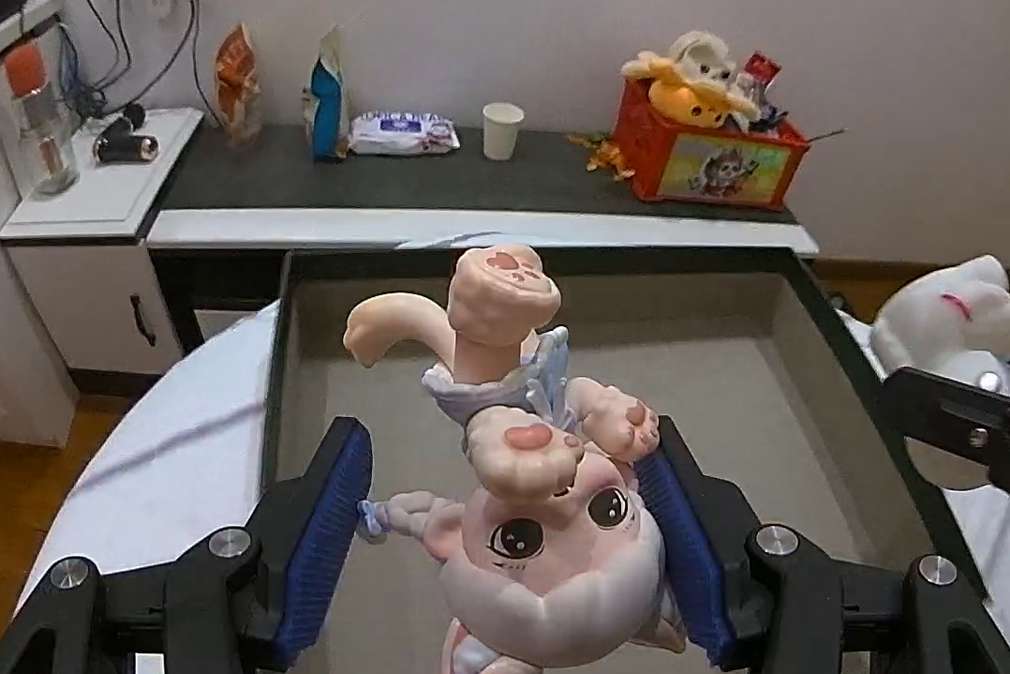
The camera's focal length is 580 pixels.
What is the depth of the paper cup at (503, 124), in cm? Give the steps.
Real span ≈ 10.7 cm
Opposite edges: (503, 102), (503, 160)
Span in the image = 160 - 102 = 58 px
Distance from the camera = focal length · real span / span in the image = 580 · 10.7 / 58 = 107.0 cm
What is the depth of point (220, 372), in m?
0.273
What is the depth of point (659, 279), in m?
0.307
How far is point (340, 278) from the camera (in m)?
0.271
